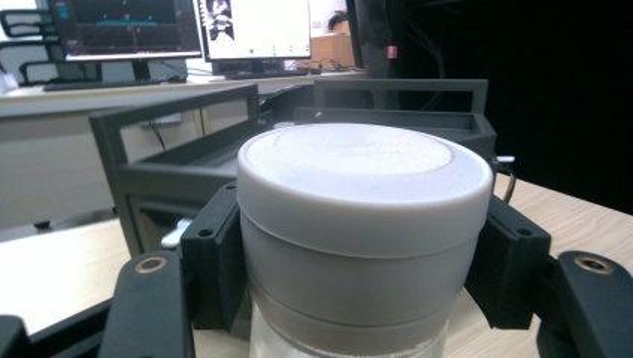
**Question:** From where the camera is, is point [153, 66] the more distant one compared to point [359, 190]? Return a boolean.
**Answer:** true

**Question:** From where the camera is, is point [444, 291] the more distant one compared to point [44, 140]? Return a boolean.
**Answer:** false

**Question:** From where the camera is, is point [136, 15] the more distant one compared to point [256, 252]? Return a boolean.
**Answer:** true

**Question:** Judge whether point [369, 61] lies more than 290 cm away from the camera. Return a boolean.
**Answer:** false

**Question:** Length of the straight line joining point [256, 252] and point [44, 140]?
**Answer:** approx. 160 cm

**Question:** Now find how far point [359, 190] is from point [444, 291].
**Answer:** approx. 3 cm

